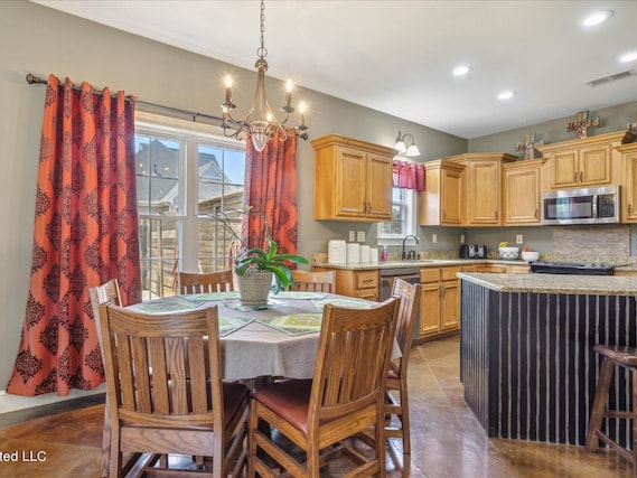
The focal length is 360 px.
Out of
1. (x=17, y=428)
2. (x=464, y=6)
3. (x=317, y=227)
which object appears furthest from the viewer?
(x=317, y=227)

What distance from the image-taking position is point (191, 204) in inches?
125

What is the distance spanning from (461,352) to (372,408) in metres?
1.61

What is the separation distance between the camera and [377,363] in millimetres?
1474

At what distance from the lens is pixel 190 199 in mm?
3162

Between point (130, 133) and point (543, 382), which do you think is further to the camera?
point (130, 133)

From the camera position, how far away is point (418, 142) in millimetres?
5180

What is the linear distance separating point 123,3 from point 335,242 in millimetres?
2732

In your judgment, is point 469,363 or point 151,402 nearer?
point 151,402

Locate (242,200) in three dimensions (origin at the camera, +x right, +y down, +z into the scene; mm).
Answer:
(-734, -365, 3403)

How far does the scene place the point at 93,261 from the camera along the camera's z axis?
2.44 m

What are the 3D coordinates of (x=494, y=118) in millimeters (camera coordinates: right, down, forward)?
(2368, -1634, 4944)

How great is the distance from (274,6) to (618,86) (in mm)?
3763

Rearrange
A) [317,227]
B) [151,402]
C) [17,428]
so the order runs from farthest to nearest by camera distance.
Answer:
[317,227] > [17,428] > [151,402]

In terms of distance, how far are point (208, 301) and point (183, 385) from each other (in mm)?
880

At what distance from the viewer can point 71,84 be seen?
2.39 meters

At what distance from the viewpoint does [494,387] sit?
2.26 metres

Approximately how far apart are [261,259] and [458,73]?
294 cm

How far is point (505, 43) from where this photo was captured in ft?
10.1

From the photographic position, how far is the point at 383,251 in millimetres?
4634

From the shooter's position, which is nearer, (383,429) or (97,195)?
(383,429)

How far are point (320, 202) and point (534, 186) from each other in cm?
295

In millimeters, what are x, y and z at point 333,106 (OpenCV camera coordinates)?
(161, -1513, 4109)
